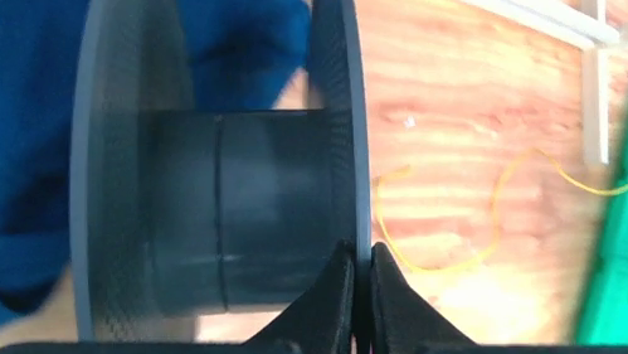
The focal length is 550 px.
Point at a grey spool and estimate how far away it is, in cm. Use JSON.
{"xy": [218, 202], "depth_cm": 16.1}
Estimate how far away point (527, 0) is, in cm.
48.9
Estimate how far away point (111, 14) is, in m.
0.13
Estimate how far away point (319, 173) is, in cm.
16.5
